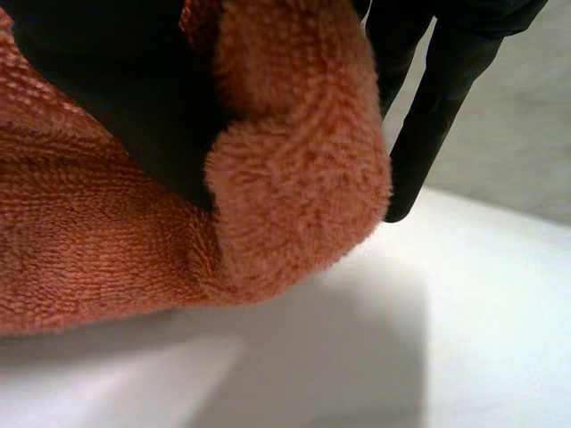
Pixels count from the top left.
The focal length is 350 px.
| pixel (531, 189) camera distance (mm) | 513 |
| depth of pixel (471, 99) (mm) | 516 |
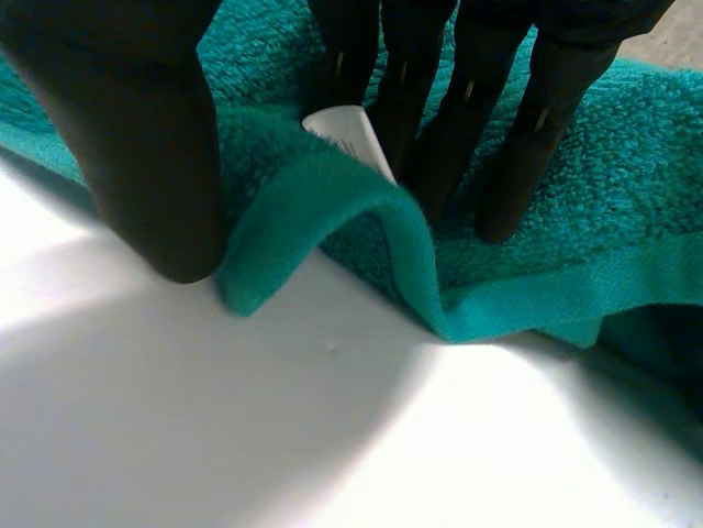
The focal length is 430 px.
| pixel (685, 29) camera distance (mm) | 522 |
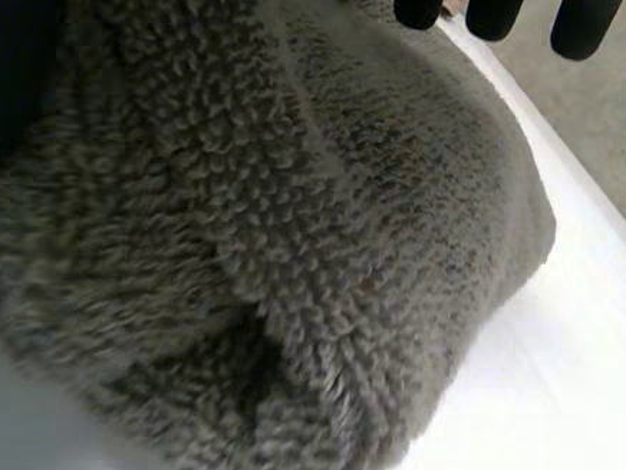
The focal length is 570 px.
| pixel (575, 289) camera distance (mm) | 316 |
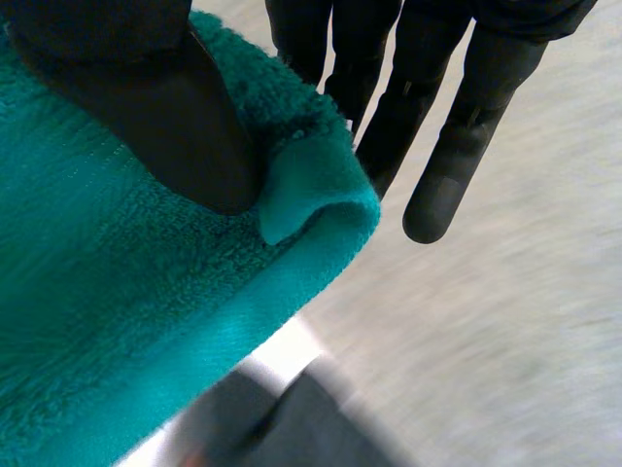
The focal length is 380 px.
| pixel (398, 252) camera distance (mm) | 579 |
